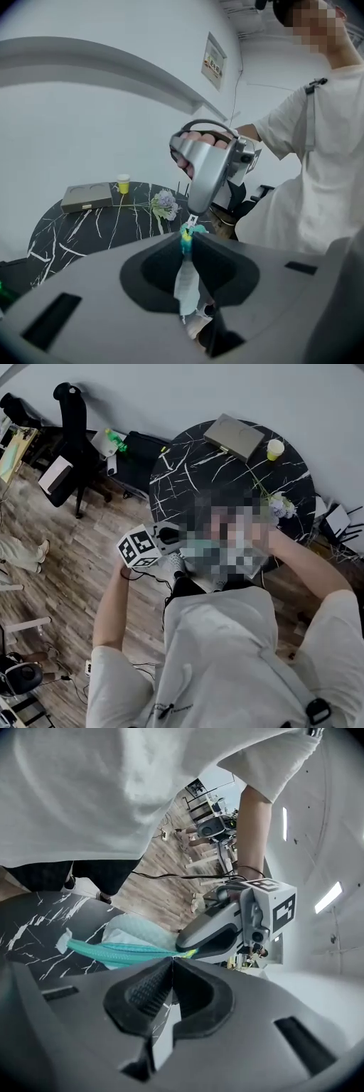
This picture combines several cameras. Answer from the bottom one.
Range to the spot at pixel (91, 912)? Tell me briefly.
The camera sees the spot at pixel (91, 912) at a depth of 235 millimetres.

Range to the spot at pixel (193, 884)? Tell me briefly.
The camera sees the spot at pixel (193, 884) at a depth of 2382 millimetres.

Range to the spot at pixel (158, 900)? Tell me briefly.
The camera sees the spot at pixel (158, 900) at a depth of 1427 millimetres.

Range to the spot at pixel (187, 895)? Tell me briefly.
The camera sees the spot at pixel (187, 895) at a depth of 2098 millimetres.

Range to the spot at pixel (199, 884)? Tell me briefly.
The camera sees the spot at pixel (199, 884) at a depth of 2658 millimetres.

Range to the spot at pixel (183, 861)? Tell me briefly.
The camera sees the spot at pixel (183, 861) at a depth of 2149 millimetres.

